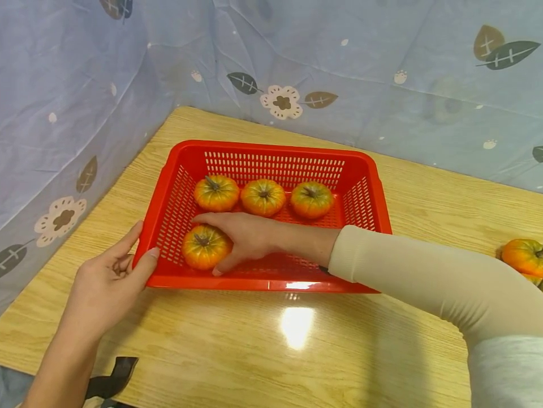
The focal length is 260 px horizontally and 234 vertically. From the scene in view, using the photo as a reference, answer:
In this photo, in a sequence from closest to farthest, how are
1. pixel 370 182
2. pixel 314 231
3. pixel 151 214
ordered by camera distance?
pixel 314 231
pixel 151 214
pixel 370 182

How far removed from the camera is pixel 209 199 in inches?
18.01

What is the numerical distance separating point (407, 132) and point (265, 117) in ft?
1.03

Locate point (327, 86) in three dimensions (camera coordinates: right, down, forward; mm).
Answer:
(109, -250, 503)

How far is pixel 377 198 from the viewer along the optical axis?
1.337 feet

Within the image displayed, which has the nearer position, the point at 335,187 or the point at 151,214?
the point at 151,214

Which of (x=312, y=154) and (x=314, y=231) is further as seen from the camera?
(x=312, y=154)

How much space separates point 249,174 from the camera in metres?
0.50

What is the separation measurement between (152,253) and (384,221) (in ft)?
1.07

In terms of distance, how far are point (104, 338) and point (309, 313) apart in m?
0.30

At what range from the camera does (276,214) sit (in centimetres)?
49.7

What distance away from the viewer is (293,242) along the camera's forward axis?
1.088ft

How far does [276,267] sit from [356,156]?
254mm

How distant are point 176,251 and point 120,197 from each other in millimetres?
193

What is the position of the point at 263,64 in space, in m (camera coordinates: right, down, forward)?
(-0.015, -0.293, 0.503)

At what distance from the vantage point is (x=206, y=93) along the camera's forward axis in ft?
1.99

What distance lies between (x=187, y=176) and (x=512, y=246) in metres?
0.60

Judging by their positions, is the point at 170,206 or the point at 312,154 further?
the point at 312,154

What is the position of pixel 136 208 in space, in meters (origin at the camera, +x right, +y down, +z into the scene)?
(-0.249, 0.010, 0.507)

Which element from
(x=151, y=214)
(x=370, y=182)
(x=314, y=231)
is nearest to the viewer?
(x=314, y=231)

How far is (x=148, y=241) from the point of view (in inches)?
14.24

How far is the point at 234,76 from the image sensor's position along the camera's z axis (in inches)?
21.50

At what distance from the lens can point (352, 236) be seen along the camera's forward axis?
0.30 m
